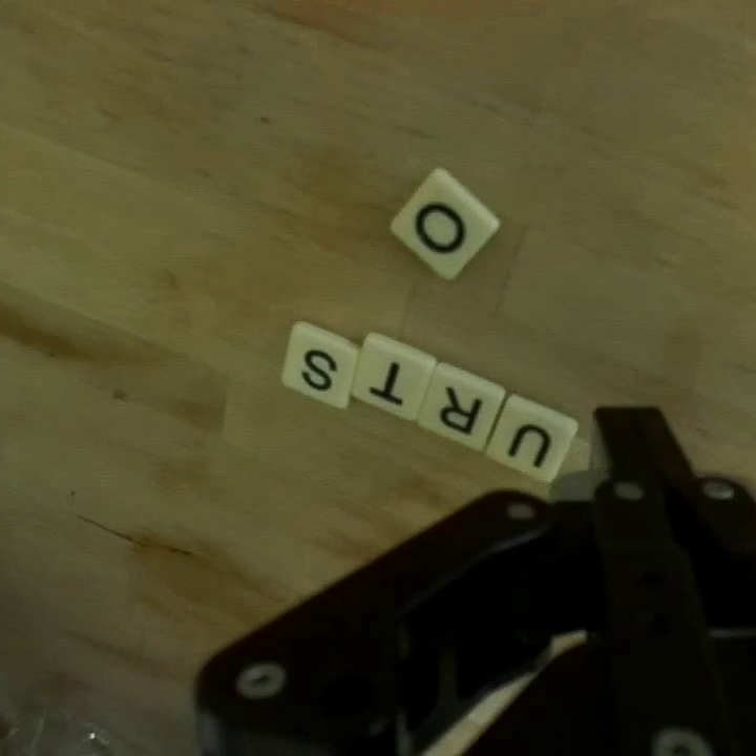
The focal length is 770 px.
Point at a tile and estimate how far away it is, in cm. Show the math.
Location: (443, 224)
Edge pixels: (413, 196), (476, 253)
Size in pixels = √((476 - 413)² + (253 - 196)²) = 85 px
Physical size ≈ 1.9 cm
Depth = focal length · physical size / size in pixels = 770 · 1.9 / 85 = 17.2 cm
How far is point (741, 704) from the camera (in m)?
0.084
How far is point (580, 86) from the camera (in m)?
0.155
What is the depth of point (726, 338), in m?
0.171
